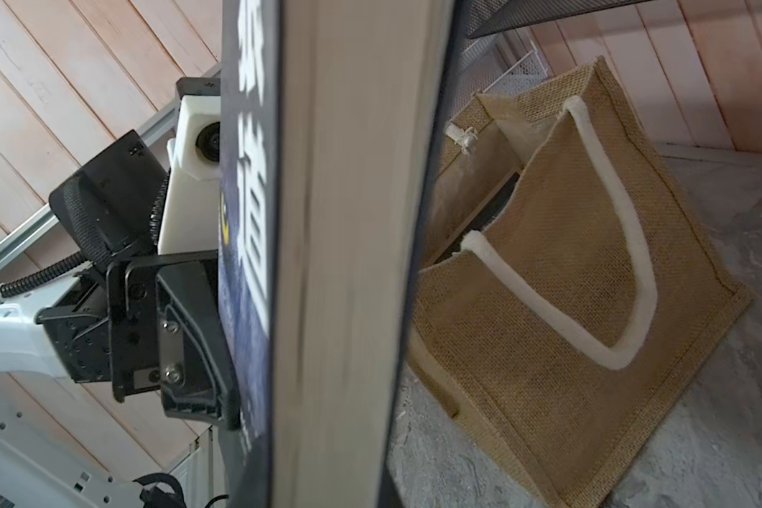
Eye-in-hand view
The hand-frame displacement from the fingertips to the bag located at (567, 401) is 7.5 inches right, 8.5 inches down and 8.0 inches forward.
